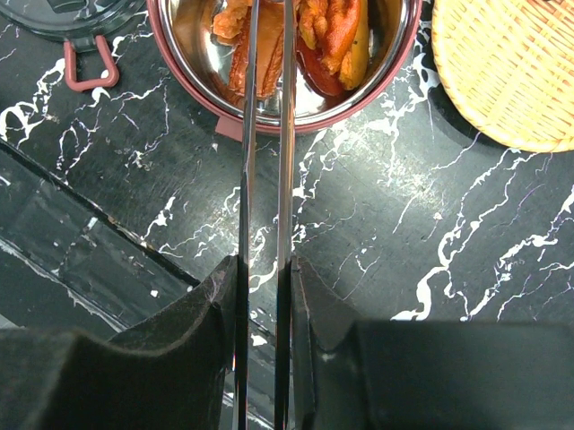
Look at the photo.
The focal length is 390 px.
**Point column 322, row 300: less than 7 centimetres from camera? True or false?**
False.

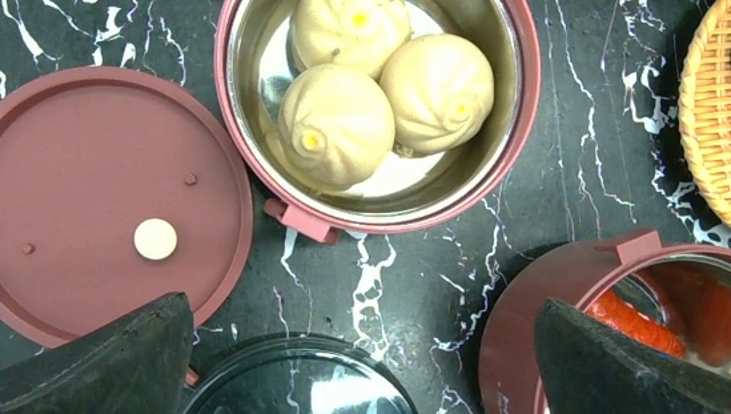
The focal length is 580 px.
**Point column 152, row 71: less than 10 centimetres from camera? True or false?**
False.

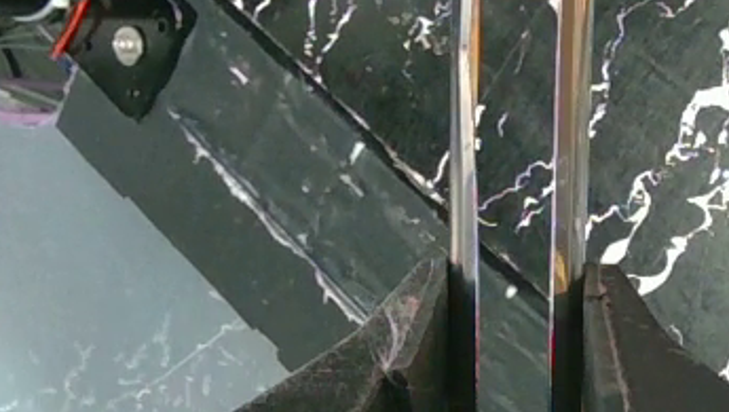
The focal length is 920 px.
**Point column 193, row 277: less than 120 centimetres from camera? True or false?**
True.

